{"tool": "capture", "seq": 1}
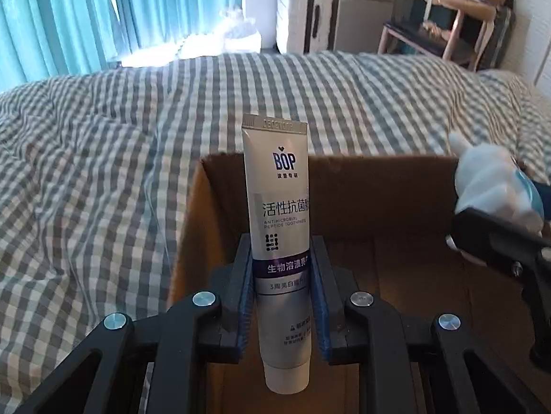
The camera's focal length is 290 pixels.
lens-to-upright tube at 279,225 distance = 10 cm
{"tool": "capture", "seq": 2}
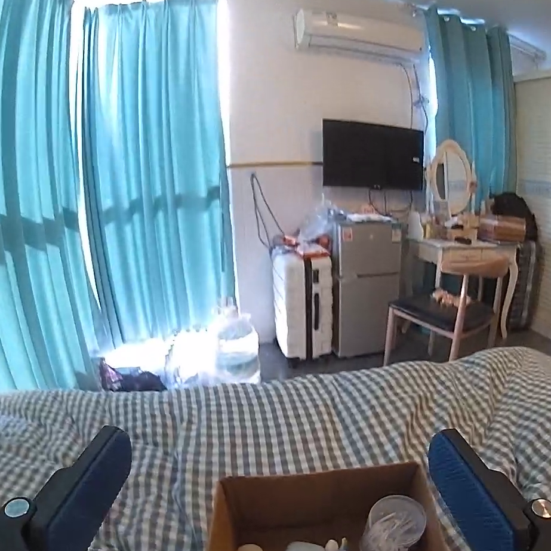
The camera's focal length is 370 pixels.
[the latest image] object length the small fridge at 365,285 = 80 cm
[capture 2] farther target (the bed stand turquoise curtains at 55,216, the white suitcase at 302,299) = the white suitcase
